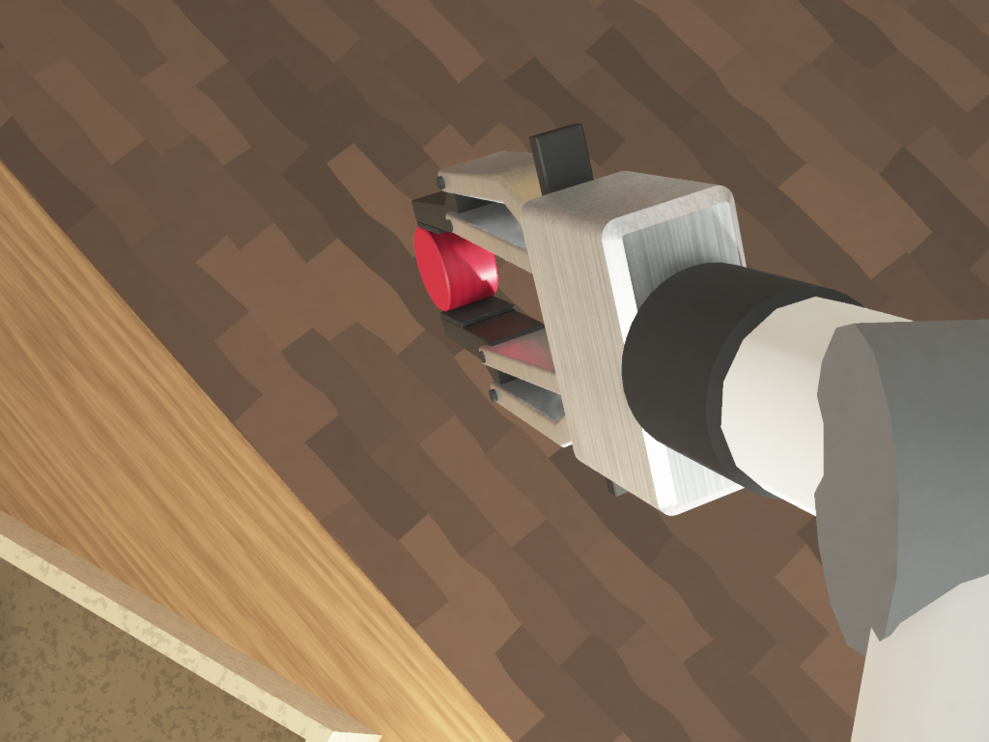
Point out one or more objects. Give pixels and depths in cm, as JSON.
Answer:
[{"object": "cylinder", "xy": [454, 269], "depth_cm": 51.0}]

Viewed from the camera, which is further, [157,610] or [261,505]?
[261,505]

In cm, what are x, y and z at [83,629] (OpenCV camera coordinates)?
(-23.6, 14.8, 78.5)

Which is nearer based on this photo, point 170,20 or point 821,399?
point 821,399

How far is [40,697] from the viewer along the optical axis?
776mm

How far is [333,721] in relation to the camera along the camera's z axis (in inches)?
24.93

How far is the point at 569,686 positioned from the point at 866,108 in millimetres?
831

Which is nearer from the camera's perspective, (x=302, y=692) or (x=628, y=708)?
(x=302, y=692)

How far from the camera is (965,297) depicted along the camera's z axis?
1.704 metres

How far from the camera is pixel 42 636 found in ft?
2.574

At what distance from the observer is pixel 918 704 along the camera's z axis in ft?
0.711

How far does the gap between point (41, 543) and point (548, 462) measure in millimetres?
1004

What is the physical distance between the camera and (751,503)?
5.377ft

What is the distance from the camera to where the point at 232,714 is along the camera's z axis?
772 mm

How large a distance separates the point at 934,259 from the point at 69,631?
4.135ft

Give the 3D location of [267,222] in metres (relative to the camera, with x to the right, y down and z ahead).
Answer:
(-0.290, -0.189, 1.741)

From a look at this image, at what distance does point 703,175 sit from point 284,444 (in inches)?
24.83

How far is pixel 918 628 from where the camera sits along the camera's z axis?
223 mm
